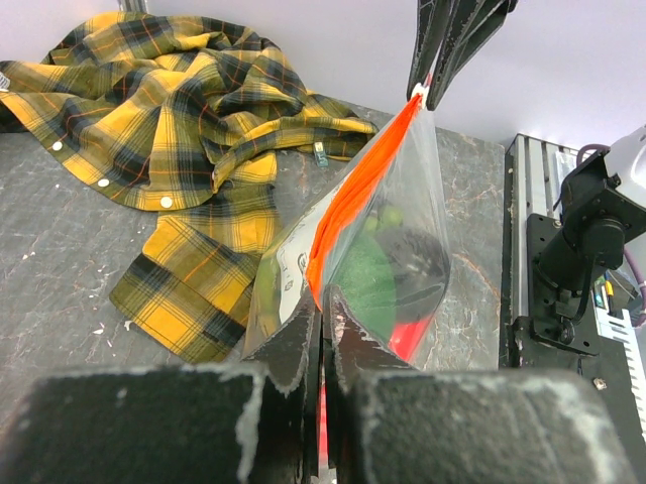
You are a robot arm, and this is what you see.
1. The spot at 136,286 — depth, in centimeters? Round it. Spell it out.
thirty-six centimetres
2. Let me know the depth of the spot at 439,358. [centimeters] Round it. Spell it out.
thirty-nine centimetres
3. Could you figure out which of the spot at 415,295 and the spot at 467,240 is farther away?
the spot at 467,240
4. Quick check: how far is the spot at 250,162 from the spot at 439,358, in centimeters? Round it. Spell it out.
thirty-three centimetres
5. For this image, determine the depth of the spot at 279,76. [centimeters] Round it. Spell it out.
fifty-four centimetres
